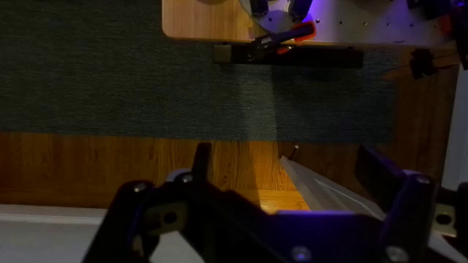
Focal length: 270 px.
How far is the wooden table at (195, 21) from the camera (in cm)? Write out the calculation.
True size: about 15.9 cm
Edge pixels: (161, 21), (252, 21)
Apparent size = 252 - 161 = 91 px
Distance = focal length * true size / apparent size = 270 * 15.9 / 91 = 47.2 cm
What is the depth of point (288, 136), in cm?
136.0
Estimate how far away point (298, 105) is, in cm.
134.0
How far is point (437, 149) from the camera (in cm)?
137.2
